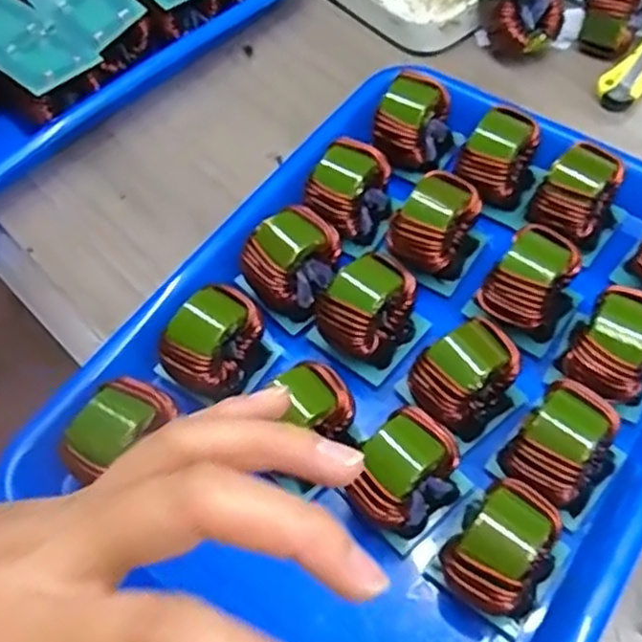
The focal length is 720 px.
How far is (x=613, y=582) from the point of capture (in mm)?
274

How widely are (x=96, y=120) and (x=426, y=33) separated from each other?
217 millimetres

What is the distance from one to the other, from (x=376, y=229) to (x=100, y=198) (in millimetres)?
170

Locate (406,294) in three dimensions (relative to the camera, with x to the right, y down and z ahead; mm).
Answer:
(41, -13, 339)

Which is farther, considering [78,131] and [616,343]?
[78,131]

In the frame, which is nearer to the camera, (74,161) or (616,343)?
(616,343)

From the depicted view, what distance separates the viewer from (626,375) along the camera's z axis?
307 millimetres

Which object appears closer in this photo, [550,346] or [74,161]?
[550,346]

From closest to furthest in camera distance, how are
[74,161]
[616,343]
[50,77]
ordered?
[616,343]
[50,77]
[74,161]

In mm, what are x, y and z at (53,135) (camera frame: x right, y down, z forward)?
(-156, -109, 433)

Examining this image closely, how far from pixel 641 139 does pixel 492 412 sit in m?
0.22

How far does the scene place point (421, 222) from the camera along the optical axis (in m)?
0.35

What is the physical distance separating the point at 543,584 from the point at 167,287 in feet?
0.73

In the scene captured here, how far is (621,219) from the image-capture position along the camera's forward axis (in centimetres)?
38.6

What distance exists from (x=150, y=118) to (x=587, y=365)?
31.9cm

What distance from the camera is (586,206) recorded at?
35.3cm

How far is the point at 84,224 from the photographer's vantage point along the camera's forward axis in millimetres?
434

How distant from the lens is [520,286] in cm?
33.0

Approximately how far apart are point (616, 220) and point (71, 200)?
317 mm

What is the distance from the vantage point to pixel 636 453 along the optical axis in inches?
12.42

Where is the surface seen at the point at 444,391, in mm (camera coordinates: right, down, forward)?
(54, 30, 307)

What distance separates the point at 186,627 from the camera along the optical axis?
0.14 meters

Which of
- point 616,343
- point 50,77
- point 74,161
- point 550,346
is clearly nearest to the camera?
point 616,343
